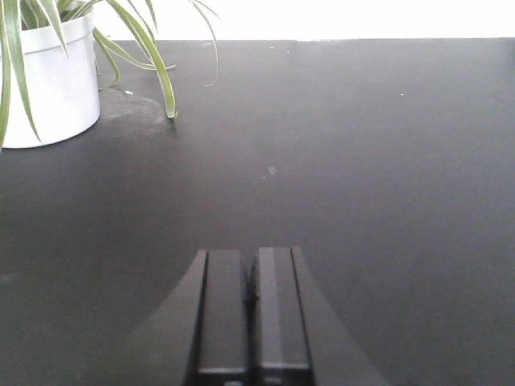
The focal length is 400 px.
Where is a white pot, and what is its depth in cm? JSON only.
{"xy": [61, 82], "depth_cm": 42.9}
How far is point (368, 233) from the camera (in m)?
0.33
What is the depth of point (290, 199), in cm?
36.6
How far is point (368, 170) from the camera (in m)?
0.40
